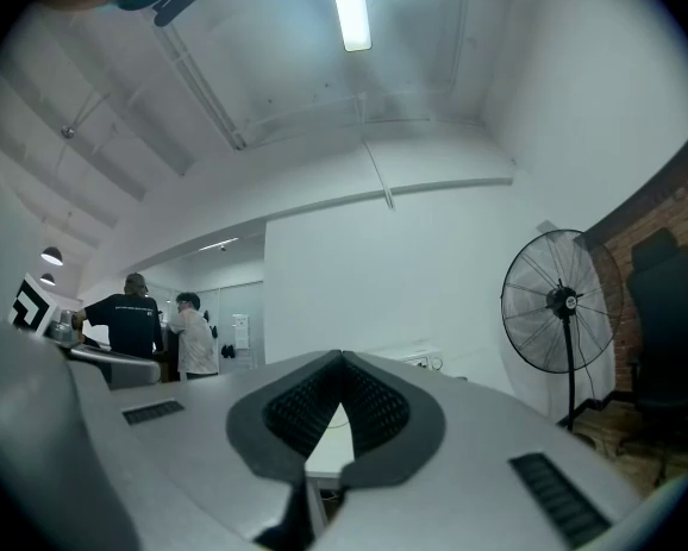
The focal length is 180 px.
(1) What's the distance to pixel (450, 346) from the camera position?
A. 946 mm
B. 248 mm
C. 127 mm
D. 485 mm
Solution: A
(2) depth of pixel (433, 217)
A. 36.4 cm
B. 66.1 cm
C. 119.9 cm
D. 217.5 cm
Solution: C
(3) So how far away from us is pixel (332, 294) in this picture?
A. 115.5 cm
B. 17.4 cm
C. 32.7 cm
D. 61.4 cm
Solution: A
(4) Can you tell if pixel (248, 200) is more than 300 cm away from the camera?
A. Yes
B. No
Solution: B
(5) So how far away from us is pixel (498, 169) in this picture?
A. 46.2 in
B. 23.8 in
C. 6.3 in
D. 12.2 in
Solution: A
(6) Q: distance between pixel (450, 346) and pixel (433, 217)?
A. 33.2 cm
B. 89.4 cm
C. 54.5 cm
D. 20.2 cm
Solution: B
